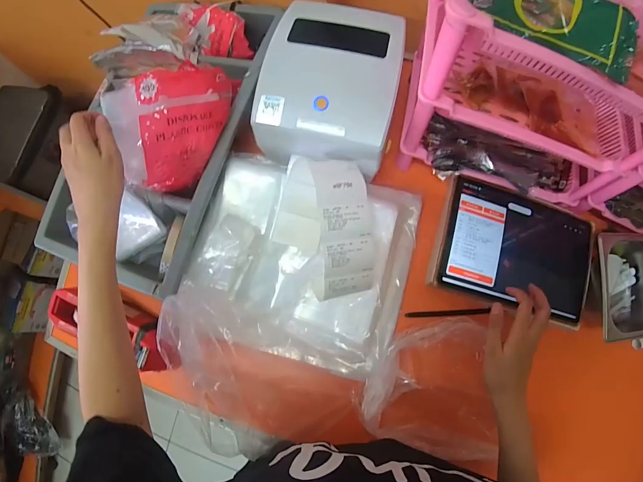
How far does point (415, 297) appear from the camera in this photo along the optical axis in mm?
548

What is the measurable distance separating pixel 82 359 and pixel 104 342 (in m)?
0.034

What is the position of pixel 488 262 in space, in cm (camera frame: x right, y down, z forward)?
(24.0, 2.9, 50.5)

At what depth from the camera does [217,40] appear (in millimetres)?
541

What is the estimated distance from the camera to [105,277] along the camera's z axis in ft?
1.041

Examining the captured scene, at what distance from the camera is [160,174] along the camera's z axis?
16.82 inches

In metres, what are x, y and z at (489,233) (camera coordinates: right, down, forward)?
(0.244, -0.012, 0.512)

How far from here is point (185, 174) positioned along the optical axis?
46.5 cm

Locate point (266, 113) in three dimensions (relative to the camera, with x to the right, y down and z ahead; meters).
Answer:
(-0.066, -0.160, 0.450)

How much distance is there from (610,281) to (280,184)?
1.731ft

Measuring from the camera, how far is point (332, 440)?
0.512 meters

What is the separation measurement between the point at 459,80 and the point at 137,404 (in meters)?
0.535

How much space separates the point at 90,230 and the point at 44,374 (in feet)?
4.586

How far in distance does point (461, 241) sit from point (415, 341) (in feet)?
0.503

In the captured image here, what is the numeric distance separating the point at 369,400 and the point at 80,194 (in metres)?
0.414

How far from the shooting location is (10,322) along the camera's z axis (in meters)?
1.016

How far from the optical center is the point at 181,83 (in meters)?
0.405

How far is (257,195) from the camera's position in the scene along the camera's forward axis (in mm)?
523
